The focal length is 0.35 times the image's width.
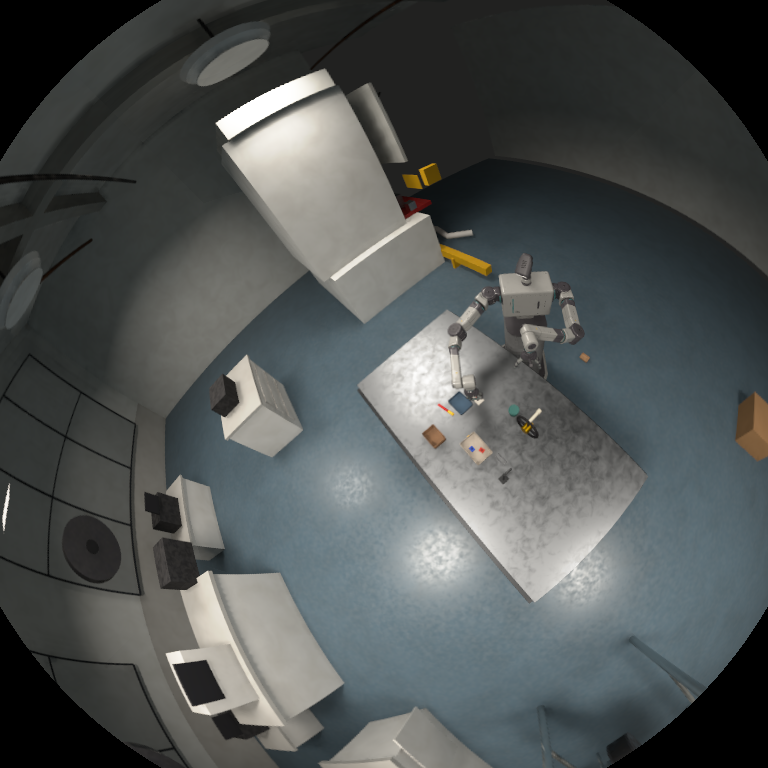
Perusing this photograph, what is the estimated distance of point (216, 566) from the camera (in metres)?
2.680

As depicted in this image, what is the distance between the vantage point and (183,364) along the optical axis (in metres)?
4.890

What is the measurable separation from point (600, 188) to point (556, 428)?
6.304 meters

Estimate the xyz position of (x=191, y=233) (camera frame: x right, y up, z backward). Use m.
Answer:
(-3.548, 2.774, -3.477)

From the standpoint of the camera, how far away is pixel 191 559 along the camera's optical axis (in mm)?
1711

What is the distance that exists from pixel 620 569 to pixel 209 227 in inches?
286.56

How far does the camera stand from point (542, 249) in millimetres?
3165

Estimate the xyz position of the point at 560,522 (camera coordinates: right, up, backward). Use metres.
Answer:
(0.987, -0.775, -1.128)

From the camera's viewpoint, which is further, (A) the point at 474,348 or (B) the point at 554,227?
(B) the point at 554,227

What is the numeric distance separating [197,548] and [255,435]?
187.1 cm

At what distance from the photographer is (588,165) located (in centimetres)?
359.3

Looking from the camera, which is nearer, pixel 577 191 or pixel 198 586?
pixel 198 586

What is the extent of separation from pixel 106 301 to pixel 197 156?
322.2 cm

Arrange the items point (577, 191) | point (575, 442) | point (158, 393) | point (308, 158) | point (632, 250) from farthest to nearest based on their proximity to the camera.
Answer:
point (158, 393)
point (577, 191)
point (632, 250)
point (308, 158)
point (575, 442)

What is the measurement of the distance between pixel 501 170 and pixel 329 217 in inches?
226.26

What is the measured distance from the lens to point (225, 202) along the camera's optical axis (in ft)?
11.468

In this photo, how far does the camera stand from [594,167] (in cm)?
349.5

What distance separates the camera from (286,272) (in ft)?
16.805

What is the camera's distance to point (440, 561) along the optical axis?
1.938m

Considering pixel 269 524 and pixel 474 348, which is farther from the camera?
pixel 269 524

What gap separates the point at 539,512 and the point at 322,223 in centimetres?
334.0

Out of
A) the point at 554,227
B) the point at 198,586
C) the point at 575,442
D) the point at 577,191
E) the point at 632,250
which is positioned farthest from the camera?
the point at 577,191

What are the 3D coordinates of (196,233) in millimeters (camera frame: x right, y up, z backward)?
(-3467, 2783, -3538)
